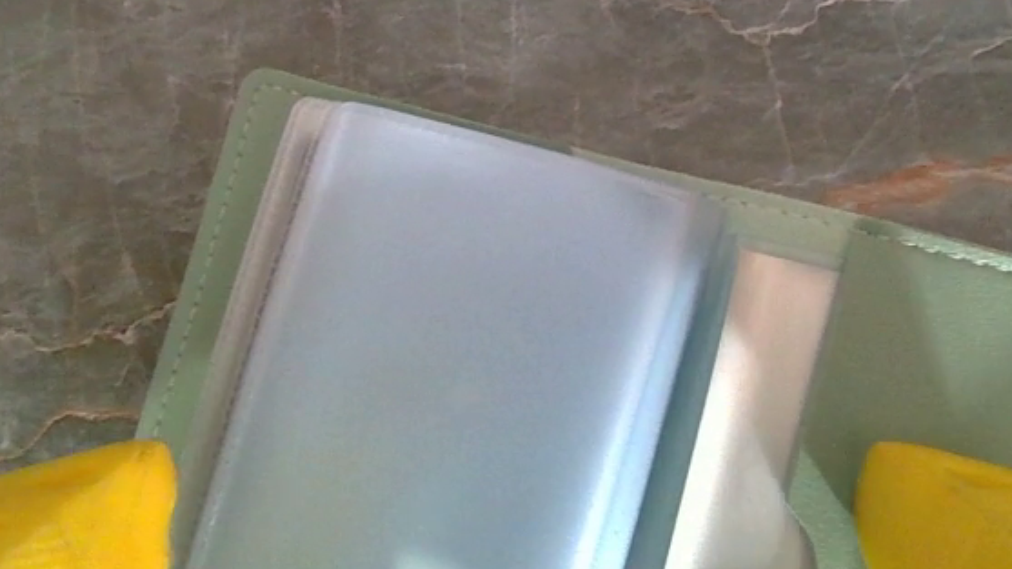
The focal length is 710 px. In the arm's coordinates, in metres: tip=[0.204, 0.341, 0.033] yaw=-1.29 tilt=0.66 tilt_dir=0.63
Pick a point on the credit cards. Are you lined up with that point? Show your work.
Credit cards: at (455, 380)
Where the gripper would land if lowered straight down: (522, 474)
Offset right in the picture ≈ -0.009 m
Offset up in the picture ≈ 0.012 m
Picture right, in the arm's axes = (cos(yaw), sin(yaw)) = (cos(-1.29), sin(-1.29)) = (0.277, -0.961)
Picture up, in the arm's axes = (-sin(yaw), cos(yaw)) = (0.961, 0.277)
Move = offset right * picture right + offset up * picture up = -0.009 * (0.277, -0.961) + 0.012 * (0.961, 0.277) = (0.009, 0.012) m
Goal = tip + move = (0.204, 0.341) + (0.009, 0.012) = (0.213, 0.353) m
Length of the move = sqrt(0.009^2 + 0.012^2) = 0.015 m
Lined up (within 0.02 m)? 0.015 < 0.02, so yes
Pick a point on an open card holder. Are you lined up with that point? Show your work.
Open card holder: at (963, 362)
Where the gripper would land if lowered straight down: (522, 474)
Offset right in the picture ≈ 0.060 m
Offset up in the picture ≈ 0.015 m
Picture right, in the arm's axes = (cos(yaw), sin(yaw)) = (cos(-1.29), sin(-1.29)) = (0.277, -0.961)
Picture up, in the arm's axes = (-sin(yaw), cos(yaw)) = (0.961, 0.277)
Move = offset right * picture right + offset up * picture up = 0.060 * (0.277, -0.961) + 0.015 * (0.961, 0.277) = (0.031, -0.054) m
Goal = tip + move = (0.204, 0.341) + (0.031, -0.054) = (0.235, 0.287) m
Length of the move = sqrt(0.031^2 + (-0.054)^2) = 0.062 m
Lined up (within 0.02 m)? 0.062 >= 0.02, so no
